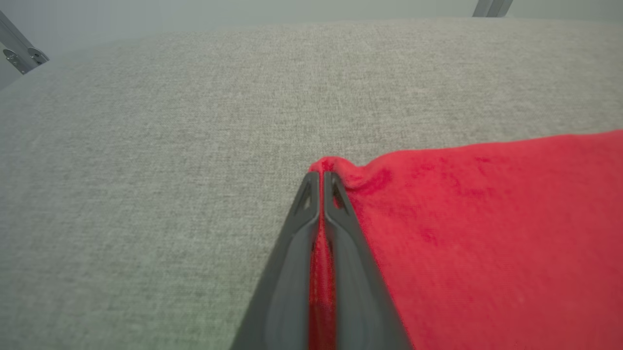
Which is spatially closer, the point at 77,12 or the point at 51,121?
the point at 51,121

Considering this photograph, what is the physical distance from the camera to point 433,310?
0.067m

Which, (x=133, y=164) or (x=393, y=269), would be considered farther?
(x=133, y=164)

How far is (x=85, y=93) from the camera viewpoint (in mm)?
155

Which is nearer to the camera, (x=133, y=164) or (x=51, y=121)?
(x=133, y=164)

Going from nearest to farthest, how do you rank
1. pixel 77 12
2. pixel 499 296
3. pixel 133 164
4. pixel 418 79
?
pixel 499 296, pixel 133 164, pixel 418 79, pixel 77 12

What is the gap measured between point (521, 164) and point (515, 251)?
0.132 feet

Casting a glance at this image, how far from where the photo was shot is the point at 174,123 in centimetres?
12.5

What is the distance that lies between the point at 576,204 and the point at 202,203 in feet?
0.470

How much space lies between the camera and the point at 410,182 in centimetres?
9.3

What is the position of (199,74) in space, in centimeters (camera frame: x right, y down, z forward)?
(-7.4, -6.0, 15.3)

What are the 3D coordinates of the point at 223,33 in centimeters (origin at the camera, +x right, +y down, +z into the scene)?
(-7.2, -10.8, 18.9)

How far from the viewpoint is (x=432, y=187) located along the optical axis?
0.092 meters

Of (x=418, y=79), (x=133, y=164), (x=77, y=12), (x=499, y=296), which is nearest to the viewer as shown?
(x=499, y=296)

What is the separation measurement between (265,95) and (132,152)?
0.244 ft

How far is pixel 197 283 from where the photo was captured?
79mm

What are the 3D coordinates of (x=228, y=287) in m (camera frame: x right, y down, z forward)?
(-0.028, 0.041, 0.078)

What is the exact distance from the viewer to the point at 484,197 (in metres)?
0.088

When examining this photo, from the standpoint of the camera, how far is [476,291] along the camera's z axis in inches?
2.74

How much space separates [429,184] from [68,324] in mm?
139

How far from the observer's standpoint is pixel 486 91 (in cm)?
12.4

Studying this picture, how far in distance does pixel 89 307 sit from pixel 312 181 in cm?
9.0

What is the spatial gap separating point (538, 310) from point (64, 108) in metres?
0.258
